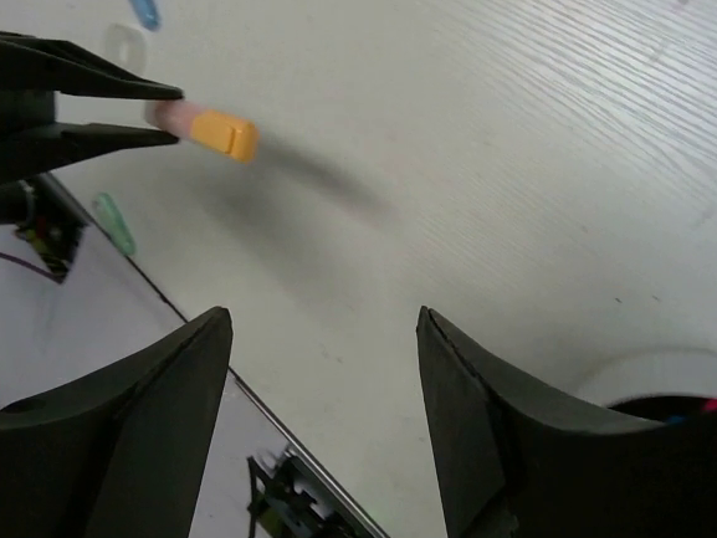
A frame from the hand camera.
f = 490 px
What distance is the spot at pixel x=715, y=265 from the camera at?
about 30.1 centimeters
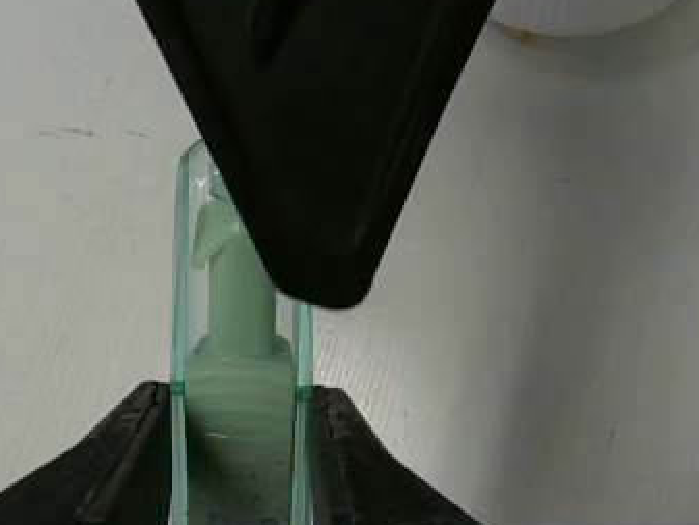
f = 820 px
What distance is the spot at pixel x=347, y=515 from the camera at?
about 8.5 centimeters
